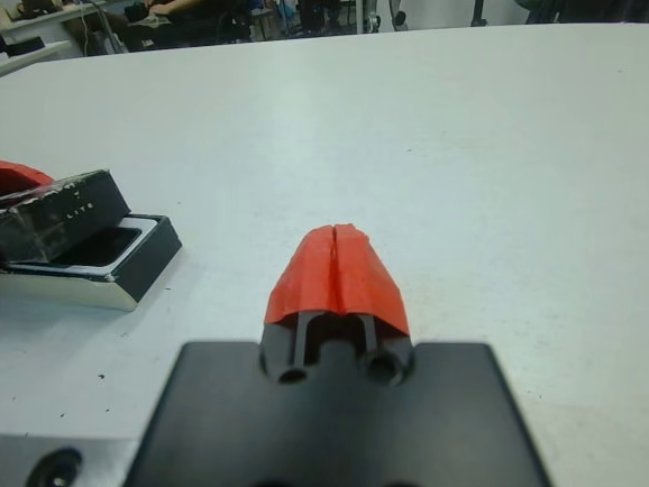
> The tray @ (111,248) or the spot at (486,204): which one is farther away from the camera? Reply in plain English.
Farther: the spot at (486,204)
> How much deeper does the spot at (579,136) sit in the image than the spot at (0,392)? Reply in plain English.
Just about 12.4 centimeters.
> Please estimate how far the box @ (147,268) lies from the tray @ (111,248). Reply in plain English.
Somewhere around 1.8 centimeters.
> Answer this for the image: the spot at (638,303) closer to the camera than the spot at (639,198)?
Yes
> Judging by depth only, is the box @ (147,268) nearer to the viewer than the spot at (243,23)?
Yes
> distance from the spot at (310,222) to the spot at (243,23)? Reply in plain English.
My estimate is 253.5 centimeters.
